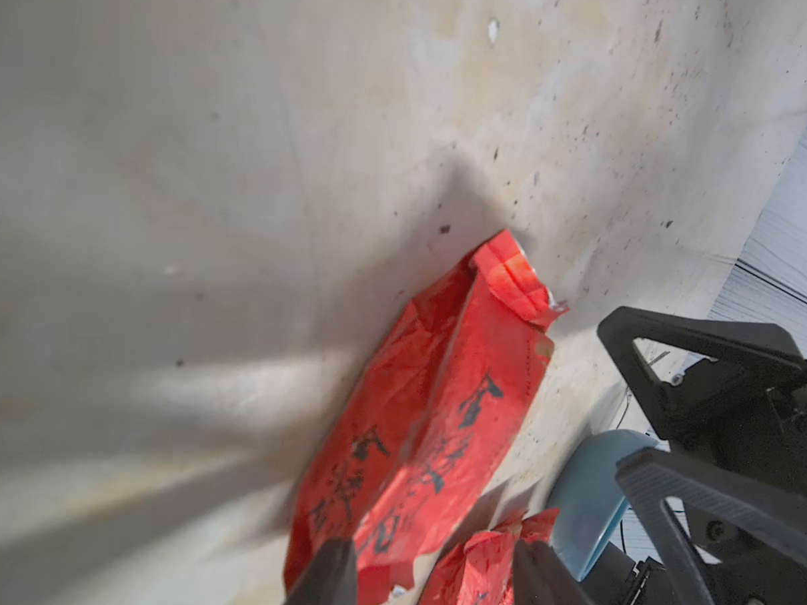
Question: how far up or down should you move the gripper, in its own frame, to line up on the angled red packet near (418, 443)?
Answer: 0.9 inches up.

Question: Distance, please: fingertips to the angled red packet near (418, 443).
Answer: Approximately 0.9 inches.

